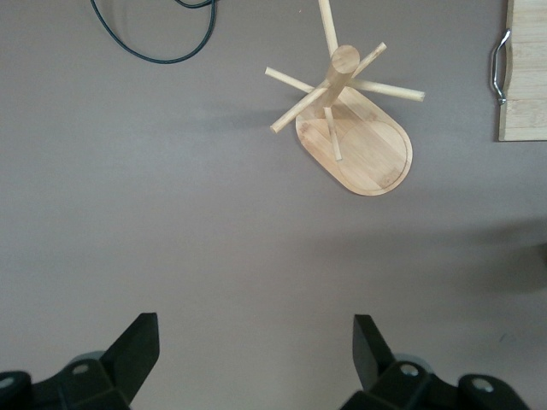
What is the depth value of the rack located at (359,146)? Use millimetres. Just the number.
569
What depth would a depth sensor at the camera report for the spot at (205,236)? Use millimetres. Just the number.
609
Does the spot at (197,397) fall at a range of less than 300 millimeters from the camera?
no
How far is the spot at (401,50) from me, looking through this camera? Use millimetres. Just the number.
557
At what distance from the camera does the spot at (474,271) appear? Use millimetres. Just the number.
596
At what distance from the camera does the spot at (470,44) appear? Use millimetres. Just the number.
551
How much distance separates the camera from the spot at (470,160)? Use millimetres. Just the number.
573
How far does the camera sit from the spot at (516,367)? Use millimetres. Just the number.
615
